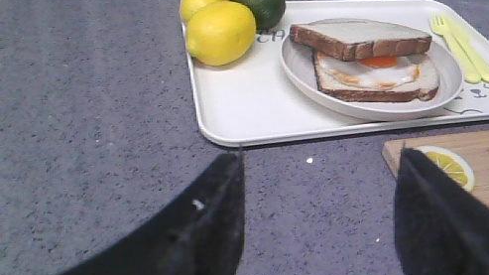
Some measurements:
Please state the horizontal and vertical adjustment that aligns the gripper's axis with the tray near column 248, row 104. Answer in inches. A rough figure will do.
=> left: 2 inches; down: 5 inches
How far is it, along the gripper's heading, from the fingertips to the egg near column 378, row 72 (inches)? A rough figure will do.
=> about 15 inches
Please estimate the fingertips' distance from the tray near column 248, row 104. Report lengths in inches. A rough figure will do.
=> about 15 inches
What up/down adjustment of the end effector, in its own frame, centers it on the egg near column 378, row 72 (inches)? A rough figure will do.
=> down: 4 inches
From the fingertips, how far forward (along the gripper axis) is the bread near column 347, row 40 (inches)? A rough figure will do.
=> about 14 inches
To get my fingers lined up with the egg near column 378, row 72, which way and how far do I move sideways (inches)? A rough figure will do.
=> right: 3 inches
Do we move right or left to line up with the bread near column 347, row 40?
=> right
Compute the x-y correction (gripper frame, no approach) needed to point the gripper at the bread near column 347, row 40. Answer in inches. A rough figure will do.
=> right: 1 inch; down: 3 inches
